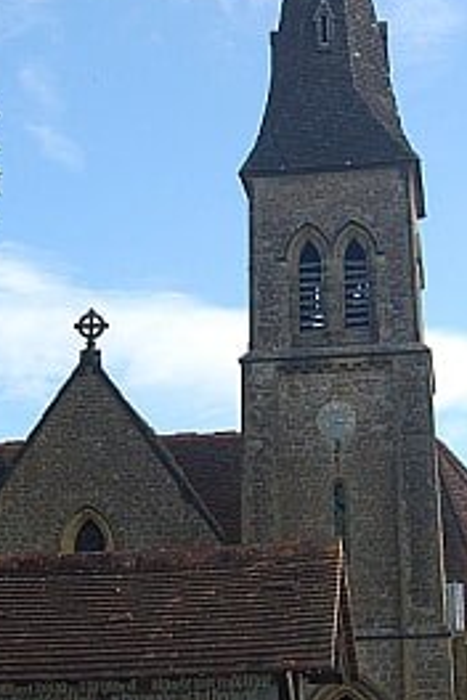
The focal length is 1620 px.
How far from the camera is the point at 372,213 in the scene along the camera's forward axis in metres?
38.1

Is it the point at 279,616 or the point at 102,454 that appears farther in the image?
the point at 102,454

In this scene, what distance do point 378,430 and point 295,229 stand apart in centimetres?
535

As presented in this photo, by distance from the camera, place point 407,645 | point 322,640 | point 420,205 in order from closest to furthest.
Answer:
point 322,640
point 407,645
point 420,205

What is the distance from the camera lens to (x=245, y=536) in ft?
116

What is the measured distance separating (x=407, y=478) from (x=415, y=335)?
349 centimetres

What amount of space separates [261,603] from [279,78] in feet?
90.8

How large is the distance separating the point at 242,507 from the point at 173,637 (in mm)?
22200

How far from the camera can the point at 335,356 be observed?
36.8m

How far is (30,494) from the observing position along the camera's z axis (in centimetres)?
3688

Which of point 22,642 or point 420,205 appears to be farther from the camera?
point 420,205

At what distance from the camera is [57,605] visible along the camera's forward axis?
14576 mm

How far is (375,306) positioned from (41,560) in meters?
22.7

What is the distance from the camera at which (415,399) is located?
119 ft

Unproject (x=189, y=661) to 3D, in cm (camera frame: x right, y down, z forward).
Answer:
(-36, 260, 1340)

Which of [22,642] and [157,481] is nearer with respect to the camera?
[22,642]

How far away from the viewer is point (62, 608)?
572 inches

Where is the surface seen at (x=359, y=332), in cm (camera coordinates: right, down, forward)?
(289, -39, 3729)

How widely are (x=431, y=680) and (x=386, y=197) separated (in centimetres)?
1134

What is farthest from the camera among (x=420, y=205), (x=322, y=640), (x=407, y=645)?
(x=420, y=205)

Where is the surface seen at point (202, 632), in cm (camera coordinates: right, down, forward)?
(-26, 242, 1378)

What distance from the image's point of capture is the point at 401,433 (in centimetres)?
3584

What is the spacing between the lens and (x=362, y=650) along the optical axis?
113 ft
